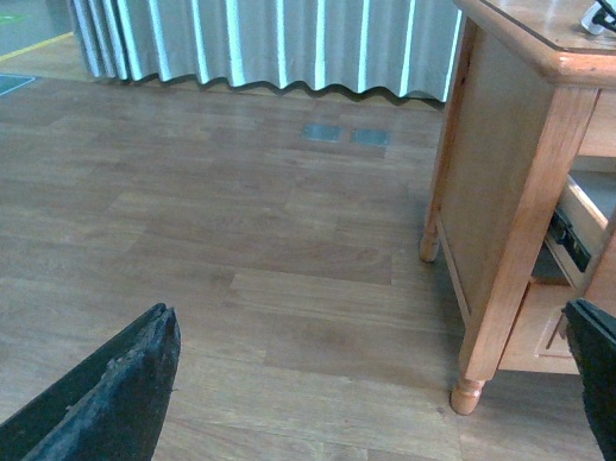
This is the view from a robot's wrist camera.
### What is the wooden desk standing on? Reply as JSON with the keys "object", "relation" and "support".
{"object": "wooden desk", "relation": "on", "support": "floor"}

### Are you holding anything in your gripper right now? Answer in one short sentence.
No, my gripper is open and holding nothing.

### Am I, at my fingertips, closer than 34 inches to the spot located at x=614, y=10?
yes

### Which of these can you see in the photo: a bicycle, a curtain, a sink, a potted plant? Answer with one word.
Curtain

